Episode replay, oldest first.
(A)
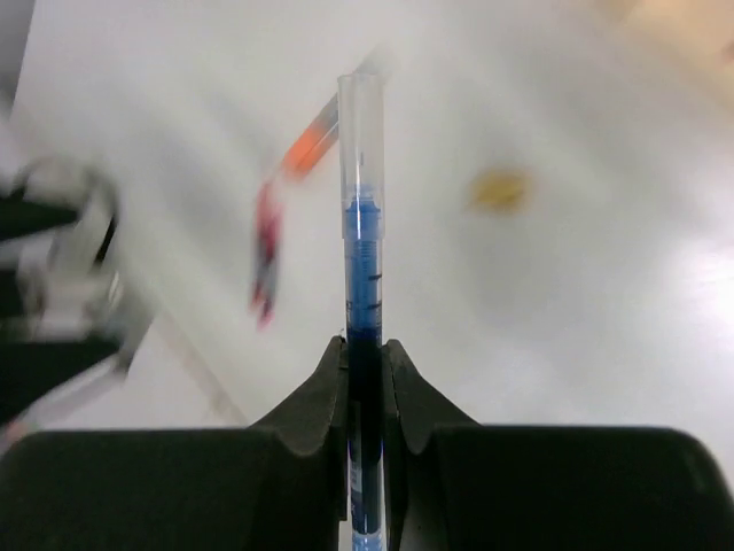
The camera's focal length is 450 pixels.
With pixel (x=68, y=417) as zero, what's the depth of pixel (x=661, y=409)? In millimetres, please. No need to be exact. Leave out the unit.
-402
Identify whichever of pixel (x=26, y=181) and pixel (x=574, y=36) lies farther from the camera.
pixel (x=26, y=181)
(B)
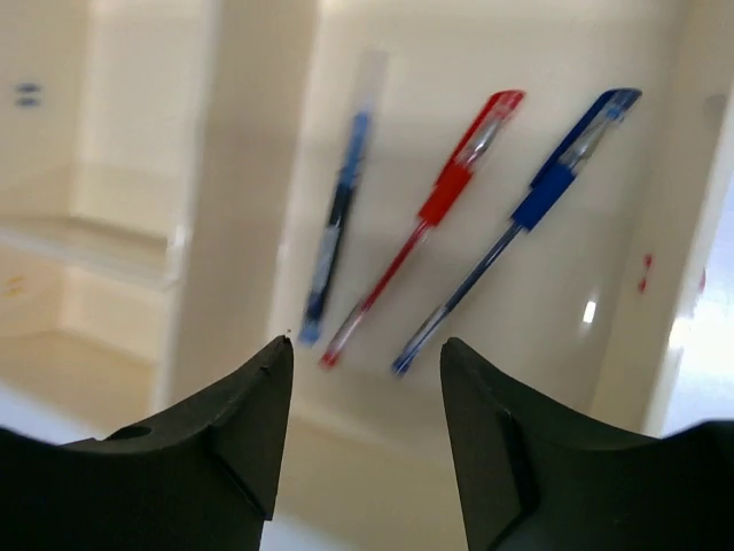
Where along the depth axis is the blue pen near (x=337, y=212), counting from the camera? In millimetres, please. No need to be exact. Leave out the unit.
214
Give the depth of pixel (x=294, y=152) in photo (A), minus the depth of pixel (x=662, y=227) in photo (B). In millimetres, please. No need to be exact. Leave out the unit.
229
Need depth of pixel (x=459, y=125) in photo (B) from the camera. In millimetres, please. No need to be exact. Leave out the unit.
196
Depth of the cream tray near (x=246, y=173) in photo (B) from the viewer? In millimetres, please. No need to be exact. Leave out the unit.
199
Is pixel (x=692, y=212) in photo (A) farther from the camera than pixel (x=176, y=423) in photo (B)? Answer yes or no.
yes
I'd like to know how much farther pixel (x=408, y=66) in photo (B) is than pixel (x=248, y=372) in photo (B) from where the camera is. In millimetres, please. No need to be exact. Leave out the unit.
93
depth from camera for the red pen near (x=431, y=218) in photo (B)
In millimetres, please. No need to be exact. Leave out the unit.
200
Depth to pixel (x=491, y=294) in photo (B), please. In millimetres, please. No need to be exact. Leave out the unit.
194
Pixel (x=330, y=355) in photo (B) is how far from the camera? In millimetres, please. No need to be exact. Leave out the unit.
223
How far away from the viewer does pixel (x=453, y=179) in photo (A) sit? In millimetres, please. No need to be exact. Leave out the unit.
319
